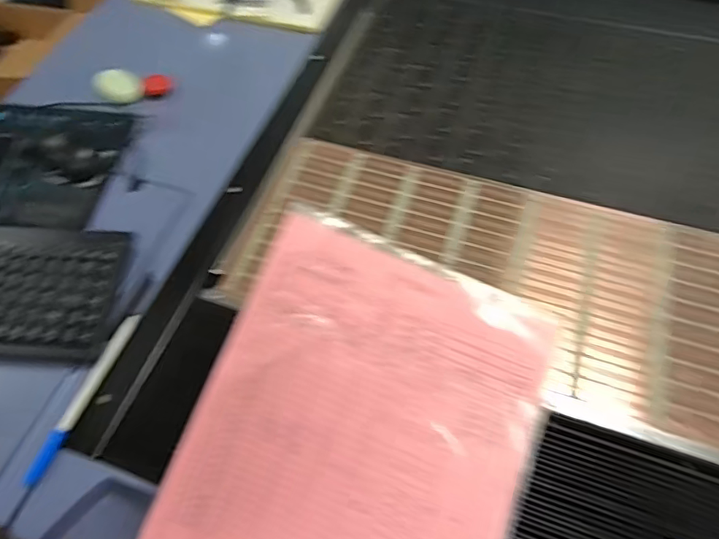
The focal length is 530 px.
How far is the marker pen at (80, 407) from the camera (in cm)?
48.6
